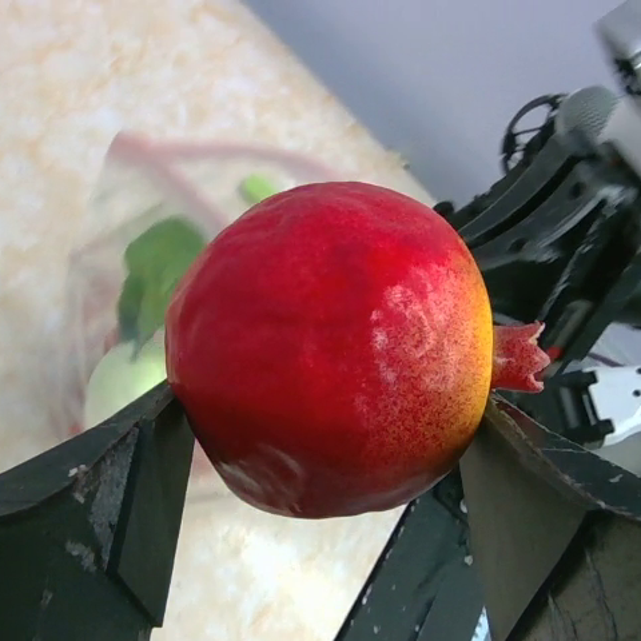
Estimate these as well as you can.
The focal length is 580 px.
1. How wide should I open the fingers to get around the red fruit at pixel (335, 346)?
6.8 cm
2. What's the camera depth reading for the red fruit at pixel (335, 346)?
10.2 cm
